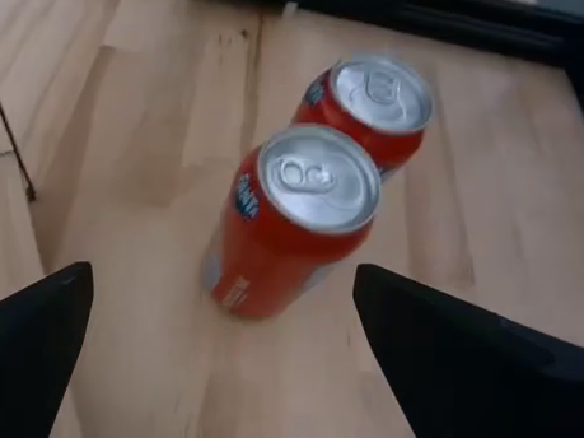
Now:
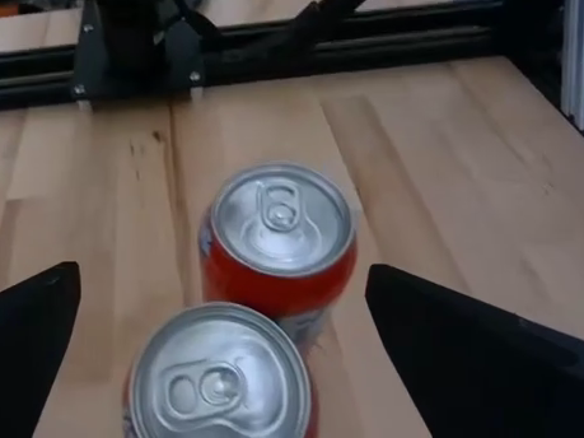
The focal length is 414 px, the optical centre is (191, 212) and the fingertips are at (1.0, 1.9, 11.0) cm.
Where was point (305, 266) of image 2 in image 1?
[391, 128]
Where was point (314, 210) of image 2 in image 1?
[404, 98]
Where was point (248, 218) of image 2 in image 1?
[355, 87]
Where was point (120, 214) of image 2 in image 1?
[200, 88]
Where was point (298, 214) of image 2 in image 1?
[393, 95]
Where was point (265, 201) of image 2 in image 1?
[370, 80]
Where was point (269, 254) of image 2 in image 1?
[366, 113]
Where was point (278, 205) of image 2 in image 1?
[379, 85]
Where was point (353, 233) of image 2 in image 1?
[428, 122]
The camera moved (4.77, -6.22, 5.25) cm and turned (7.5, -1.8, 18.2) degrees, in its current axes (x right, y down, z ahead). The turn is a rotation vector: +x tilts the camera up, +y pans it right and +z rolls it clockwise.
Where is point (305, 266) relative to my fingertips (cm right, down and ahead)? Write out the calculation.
Match in image 1: (391, 128)
Lens distortion: small
Without the rotation = (391, 128) rotated by (-7.5, 1.8, -18.2) degrees = (374, 122)
Shift in y = 122 - 266 = -144 px
Pixels from centre = 122 - 212 = -90 px
Depth = (focal length · move down - pixels from centre · move ahead) / shift = (414 · (-6.22) - (-90) · 5.25) / (-144) = (-2575.08 - (-472.5)) / (-144) = -2102.58 / (-144) = 14.6 cm
Right of the camera = (x - centre x) · depth / focal length = (305 - 191) · 14.6 / 414 = 4.0 cm
Down from the camera = (y - centre y) · depth / focal length = (266 - 212) · 14.6 / 414 = 1.9 cm
From the fingertips = (right, down, depth) - fingertips = (4.0, 1.9, 14.6) - (1.0, 1.9, 11.0) = (3.0, 0.0, 3.6) cm
Between the fingers? no
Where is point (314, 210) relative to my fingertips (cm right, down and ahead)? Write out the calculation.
Match in image 1: (404, 98)
Lens distortion: small
Without the rotation = (404, 98) rotated by (-7.5, 1.8, -18.2) degrees = (375, 92)
Shift in y = 92 - 210 = -118 px
Pixels from centre = 92 - 212 = -120 px
Depth = (focal length · move down - pixels from centre · move ahead) / shift = (414 · (-6.22) - (-120) · 5.25) / (-118) = (-2575.08 - (-630)) / (-118) = -1945.08 / (-118) = 16.5 cm
Right of the camera = (x - centre x) · depth / focal length = (314 - 191) · 16.5 / 414 = 4.9 cm
Down from the camera = (y - centre y) · depth / focal length = (210 - 212) · 16.5 / 414 = -0.1 cm
From the fingertips = (right, down, depth) - fingertips = (4.9, -0.1, 16.5) - (1.0, 1.9, 11.0) = (3.9, -2.0, 5.5) cm
Between the fingers? no
